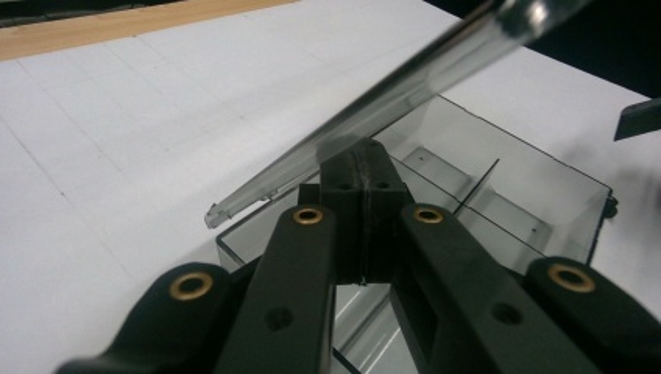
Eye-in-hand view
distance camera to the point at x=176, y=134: 23 centimeters
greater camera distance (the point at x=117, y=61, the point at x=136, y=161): the point at x=117, y=61
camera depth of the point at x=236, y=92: 28 centimeters
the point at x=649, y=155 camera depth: 32 centimeters
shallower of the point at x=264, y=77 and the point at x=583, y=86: the point at x=264, y=77
